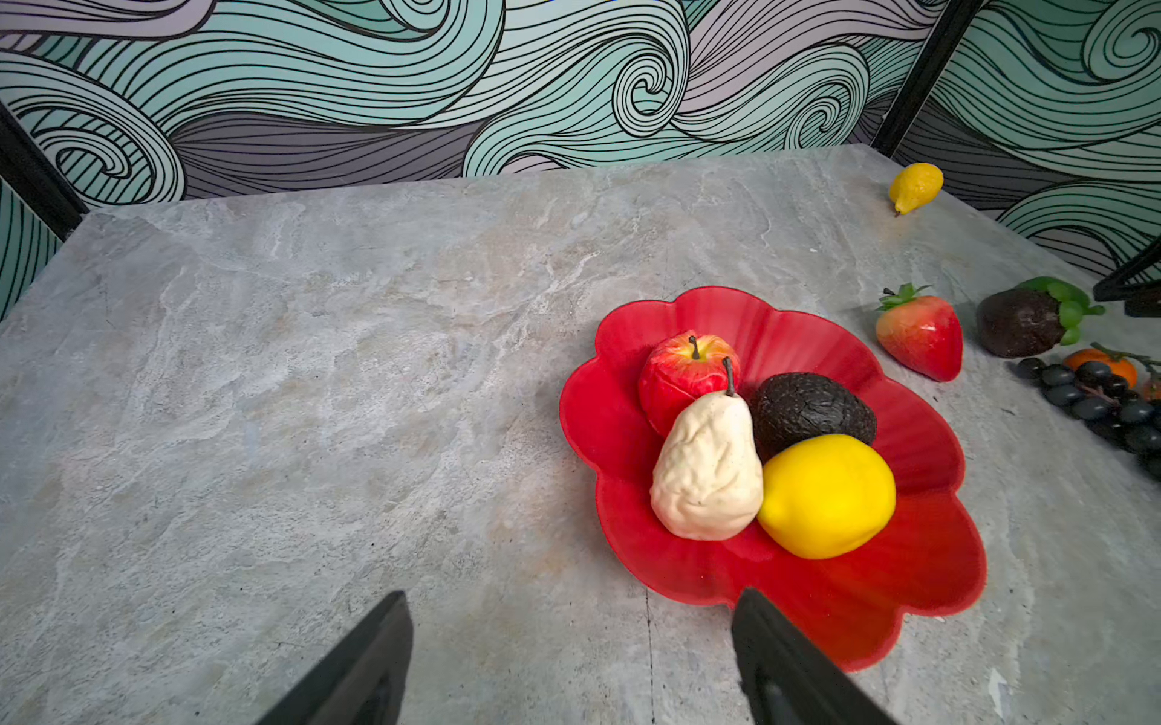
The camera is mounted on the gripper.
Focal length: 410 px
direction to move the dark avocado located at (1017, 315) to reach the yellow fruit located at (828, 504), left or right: left
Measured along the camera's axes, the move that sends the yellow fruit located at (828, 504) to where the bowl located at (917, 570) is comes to 4.9 centimeters right, 3.3 centimeters down and 0.0 centimeters back.
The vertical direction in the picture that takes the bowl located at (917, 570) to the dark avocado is up.
